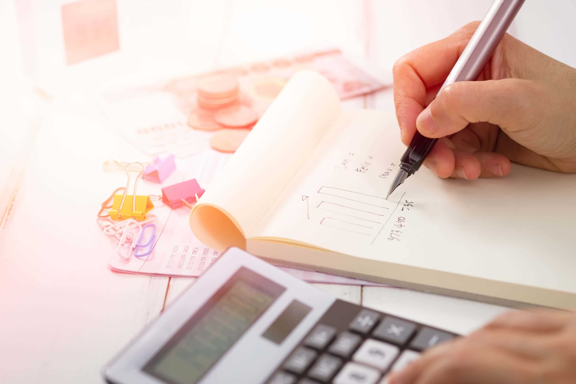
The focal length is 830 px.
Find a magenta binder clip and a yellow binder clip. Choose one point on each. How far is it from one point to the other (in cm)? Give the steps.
Magenta binder clip: at (182, 193), depth ≈ 39.4 cm
Yellow binder clip: at (131, 201), depth ≈ 38.9 cm
Gap in the image plane ≈ 2.4 cm
Depth gap = 39.4 - 38.9 = 0.5 cm
Straight-line distance = √(gap in the image plane² + depth gap²) = √(2.4² + 0.5²) = 2.5 cm
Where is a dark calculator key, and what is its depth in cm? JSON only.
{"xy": [394, 330], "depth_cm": 29.8}
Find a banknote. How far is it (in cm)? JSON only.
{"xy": [257, 91], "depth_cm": 48.5}
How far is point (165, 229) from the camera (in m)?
0.381
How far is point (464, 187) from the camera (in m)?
0.388
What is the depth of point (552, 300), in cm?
32.9
